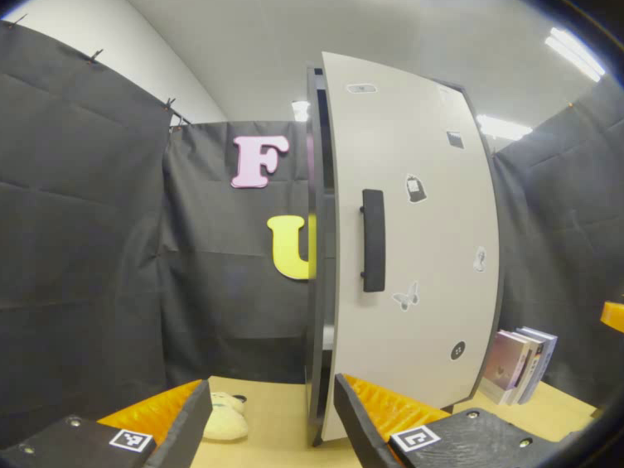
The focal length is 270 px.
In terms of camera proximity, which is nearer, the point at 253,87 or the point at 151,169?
the point at 151,169

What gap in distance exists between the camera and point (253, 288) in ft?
3.04

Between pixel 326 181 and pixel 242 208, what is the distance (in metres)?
0.69

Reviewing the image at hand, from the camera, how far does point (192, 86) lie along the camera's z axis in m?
1.77

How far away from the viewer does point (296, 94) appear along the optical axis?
230.3 centimetres

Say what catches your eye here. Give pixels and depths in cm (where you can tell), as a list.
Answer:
- cream soft toy [224,422]: 38.6 cm
- cabinet door [416,239]
- square black-and-white marker [416,438]

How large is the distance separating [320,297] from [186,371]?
84.2 centimetres

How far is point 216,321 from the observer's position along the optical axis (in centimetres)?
87.5

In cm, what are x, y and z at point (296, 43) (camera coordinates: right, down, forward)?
(-4.2, -166.8, 154.1)

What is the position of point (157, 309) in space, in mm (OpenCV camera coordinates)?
(-563, 317, 818)

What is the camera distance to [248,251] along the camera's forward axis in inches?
38.16

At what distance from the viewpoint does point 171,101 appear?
3.418 ft

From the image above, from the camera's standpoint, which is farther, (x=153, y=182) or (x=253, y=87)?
(x=253, y=87)

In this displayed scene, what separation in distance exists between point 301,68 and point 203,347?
93.79 inches

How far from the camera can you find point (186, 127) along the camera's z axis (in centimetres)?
109.7

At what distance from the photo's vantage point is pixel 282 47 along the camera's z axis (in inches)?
62.37

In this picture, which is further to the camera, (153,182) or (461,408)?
(153,182)

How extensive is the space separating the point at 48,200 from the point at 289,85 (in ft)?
7.68
